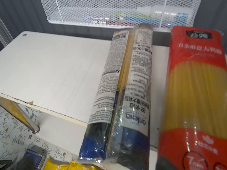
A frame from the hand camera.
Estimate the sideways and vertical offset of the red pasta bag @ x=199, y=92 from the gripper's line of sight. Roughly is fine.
right 0.14 m and up 0.00 m

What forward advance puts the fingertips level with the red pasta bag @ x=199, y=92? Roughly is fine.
approx. 0.09 m

